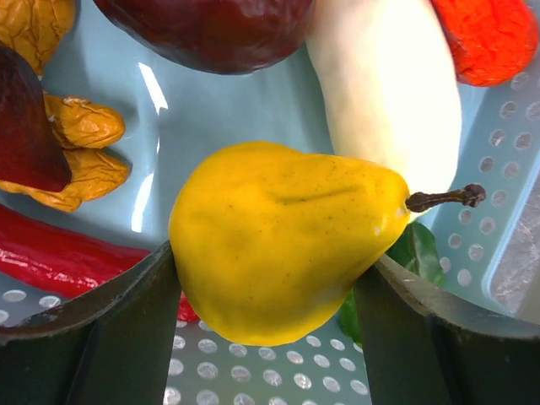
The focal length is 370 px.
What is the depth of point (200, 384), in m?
0.15
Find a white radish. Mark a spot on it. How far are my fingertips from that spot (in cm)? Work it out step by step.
Where the fingertips would meet: at (269, 249), depth ≈ 14.9 cm
White radish: at (379, 51), depth ≈ 13.6 cm
Ahead = object depth − fingertip depth = 13.6 − 14.9 = -1.3 cm
Right of the fingertips ≈ 4.1 cm
Down from the fingertips ≈ -7.6 cm
Distance = √(ahead² + right² + down²) = √((-1.3)² + 4.1² + (-7.6)²) = 8.7 cm
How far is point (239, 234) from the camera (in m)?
0.11
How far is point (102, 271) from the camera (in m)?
0.16
